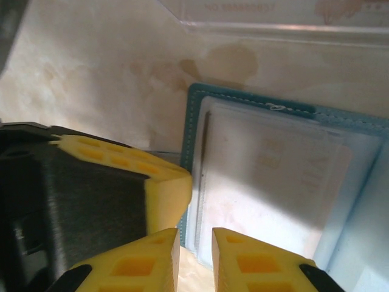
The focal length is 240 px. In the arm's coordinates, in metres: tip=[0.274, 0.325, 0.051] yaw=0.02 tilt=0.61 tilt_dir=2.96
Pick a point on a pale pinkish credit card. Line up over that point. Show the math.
Pale pinkish credit card: pixel (279, 176)
Spot straight below the gripper: (229, 204)
Gap right in the picture ≈ 0.021 m
Gap up in the picture ≈ 0.022 m
Picture right, in the arm's axes = (cos(yaw), sin(yaw)) = (cos(0.02), sin(0.02)) = (1.000, 0.020)
Picture up, in the arm's axes = (-sin(yaw), cos(yaw)) = (-0.020, 1.000)
Move = gap right × picture right + gap up × picture up = 0.021 × (1.000, 0.020) + 0.022 × (-0.020, 1.000) = (0.021, 0.022) m
New position = tip + move = (0.274, 0.325) + (0.021, 0.022) = (0.295, 0.347) m
Distance to move = √(0.021² + 0.022²) = 0.030 m
Already lined up (within 0.02 m)? 0.030 ≥ 0.02, so no
